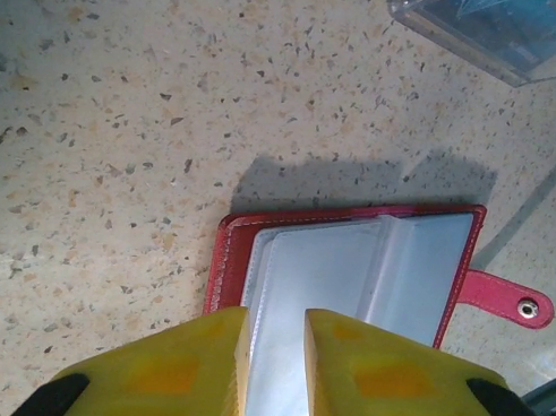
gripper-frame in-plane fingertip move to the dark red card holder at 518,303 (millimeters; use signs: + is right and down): 132, 101
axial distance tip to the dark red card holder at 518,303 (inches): 4.5
